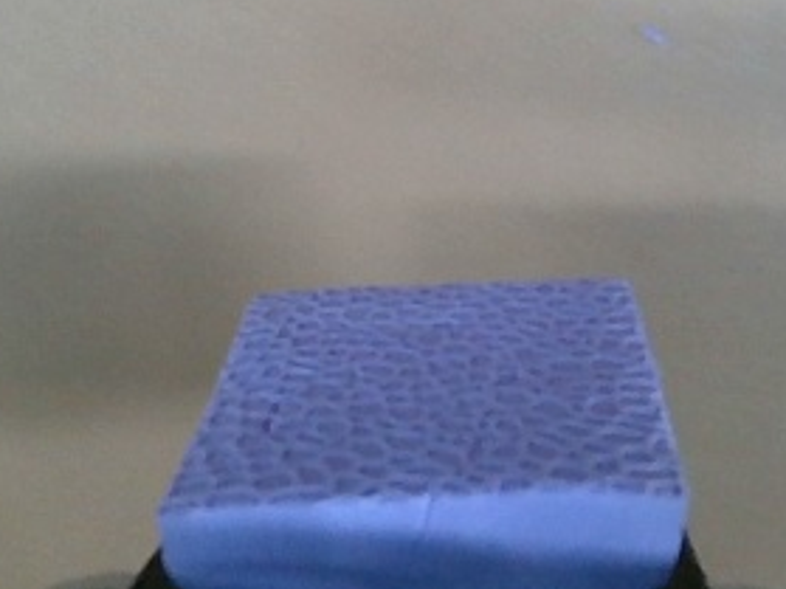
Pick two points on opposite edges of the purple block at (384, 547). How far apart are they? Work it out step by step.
Real size ≈ 5.7 cm
Opposite edges: (167, 551), (680, 543)
Apparent size = √((680 - 167)² + (551 - 543)²) = 513 px
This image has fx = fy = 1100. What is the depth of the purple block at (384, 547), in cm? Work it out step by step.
Distance from the camera = focal length · real size / apparent size = 1100 · 5.7 / 513 = 12.2 cm
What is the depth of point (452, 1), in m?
0.282
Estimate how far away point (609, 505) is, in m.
0.121
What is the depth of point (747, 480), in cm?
32.6
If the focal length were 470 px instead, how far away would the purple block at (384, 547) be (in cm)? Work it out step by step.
Distance from the camera = focal length · real size / apparent size = 470 · 5.7 / 513 = 5.2 cm
